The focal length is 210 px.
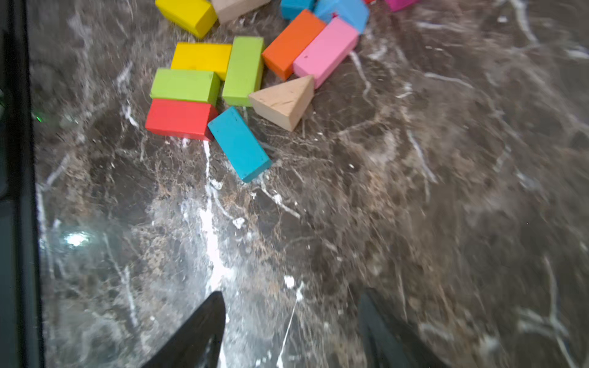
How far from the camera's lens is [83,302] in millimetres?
182

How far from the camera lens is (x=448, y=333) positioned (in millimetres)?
151

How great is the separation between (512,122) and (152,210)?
328 mm

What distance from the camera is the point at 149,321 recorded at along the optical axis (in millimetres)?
173

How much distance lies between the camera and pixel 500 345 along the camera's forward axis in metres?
0.147

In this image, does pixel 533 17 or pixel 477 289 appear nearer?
pixel 477 289

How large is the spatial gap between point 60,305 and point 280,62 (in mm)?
283

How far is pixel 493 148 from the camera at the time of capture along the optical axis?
0.570 ft

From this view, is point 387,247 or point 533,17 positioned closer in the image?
point 387,247

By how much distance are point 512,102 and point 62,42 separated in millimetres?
477

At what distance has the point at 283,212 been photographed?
0.180 metres

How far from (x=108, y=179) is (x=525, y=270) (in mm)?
365

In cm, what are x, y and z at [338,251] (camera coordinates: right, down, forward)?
(3.7, 5.3, 16.9)

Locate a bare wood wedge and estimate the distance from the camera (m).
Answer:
(283, 101), 0.167 m

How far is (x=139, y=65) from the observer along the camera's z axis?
0.225 metres

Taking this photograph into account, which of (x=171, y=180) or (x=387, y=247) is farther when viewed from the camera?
(x=171, y=180)

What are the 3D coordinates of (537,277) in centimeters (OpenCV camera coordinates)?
(18.2, 6.6, 15.3)

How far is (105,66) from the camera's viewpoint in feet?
0.752
